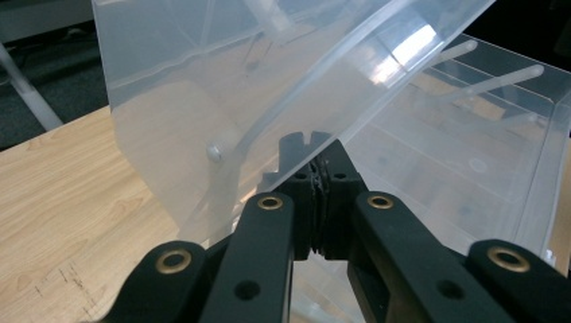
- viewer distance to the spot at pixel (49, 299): 10.4 inches
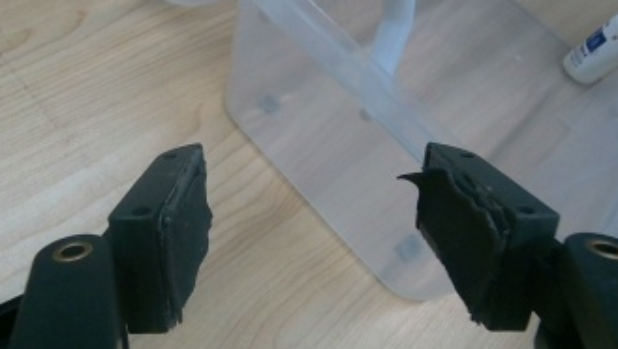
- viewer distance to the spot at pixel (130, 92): 9.0 inches
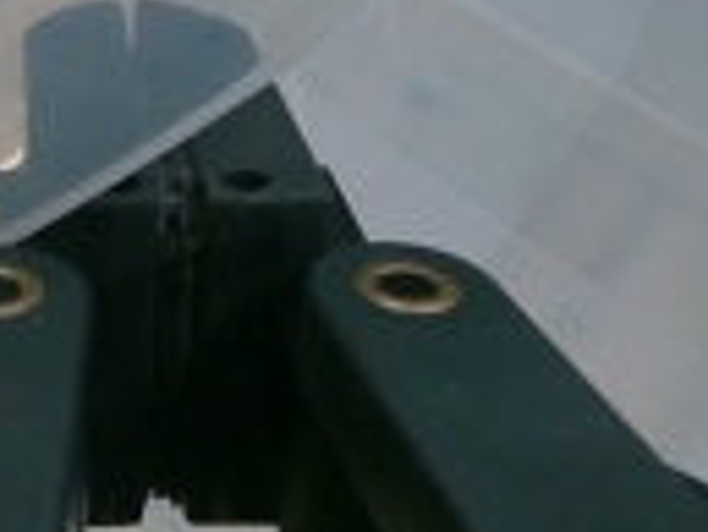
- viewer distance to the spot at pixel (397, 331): 3.0 inches
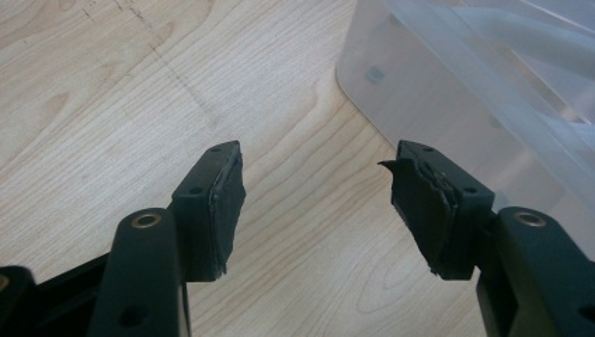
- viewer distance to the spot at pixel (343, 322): 7.2 inches
